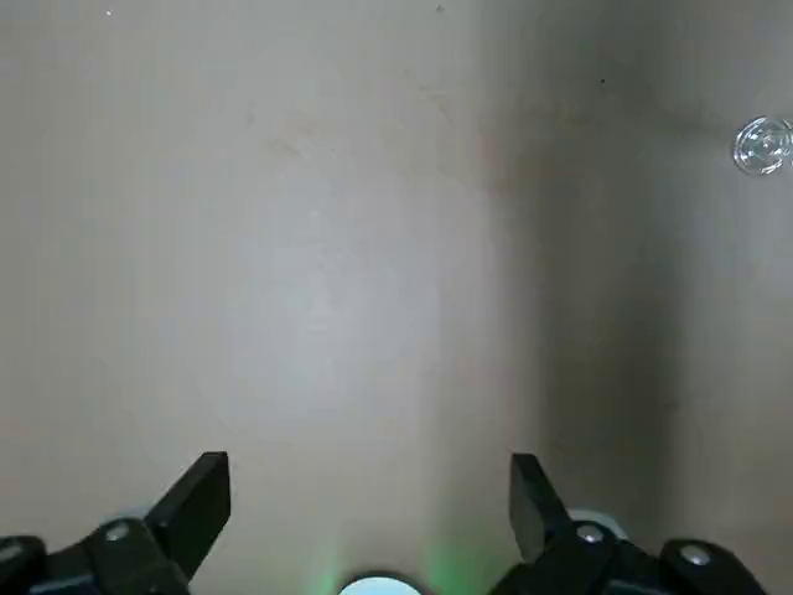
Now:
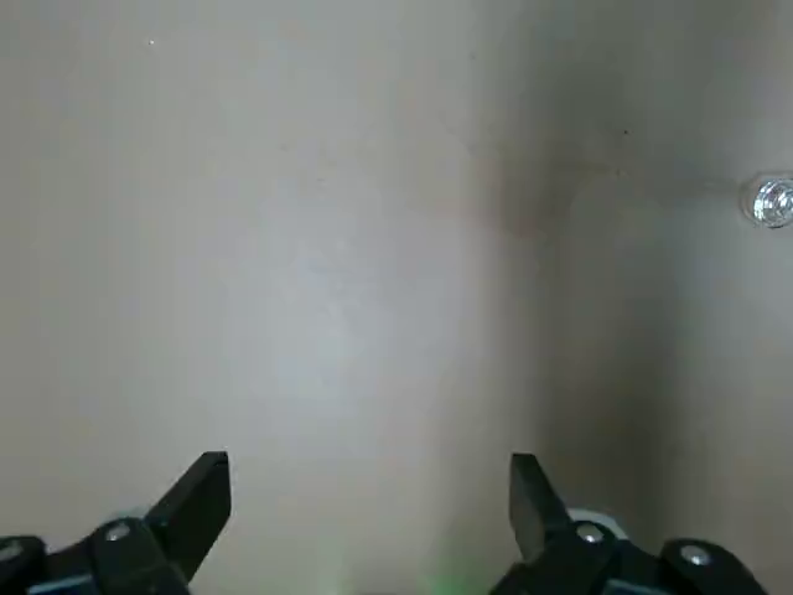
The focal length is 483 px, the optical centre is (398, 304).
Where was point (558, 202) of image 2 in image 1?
[536, 159]
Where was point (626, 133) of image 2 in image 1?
[604, 82]
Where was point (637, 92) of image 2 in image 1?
[614, 37]
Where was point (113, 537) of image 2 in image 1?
on the gripper
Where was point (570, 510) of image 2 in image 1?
on the gripper
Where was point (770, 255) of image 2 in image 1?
[759, 204]
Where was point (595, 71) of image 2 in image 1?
[569, 17]
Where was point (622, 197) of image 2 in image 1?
[603, 150]
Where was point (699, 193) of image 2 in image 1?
[683, 142]
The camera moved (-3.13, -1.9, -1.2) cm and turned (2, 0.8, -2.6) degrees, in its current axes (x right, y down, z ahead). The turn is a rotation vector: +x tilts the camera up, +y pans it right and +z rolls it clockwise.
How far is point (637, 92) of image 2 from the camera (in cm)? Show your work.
Same point in image 1: (614, 37)
Lens distortion: small
Without the rotation = (614, 37) rotated by (-2, -0.8, 2.6) degrees = (613, 70)
Disparity in x = 613 - 637 = -24 px
Pixels from centre = 613 - 398 = 215 px
Depth = (focal length * move right - pixels from centre * move ahead) / disparity = (483 * (-3.13) - 215 * (-1.2)) / (-24) = (-1511.79 - (-258)) / (-24) = -1253.79 / (-24) = 52.2 cm
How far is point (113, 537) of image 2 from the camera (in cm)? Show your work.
Same point in image 1: it moves with the camera, so can't triangulate
Depth by eye ≈ 9.5 cm
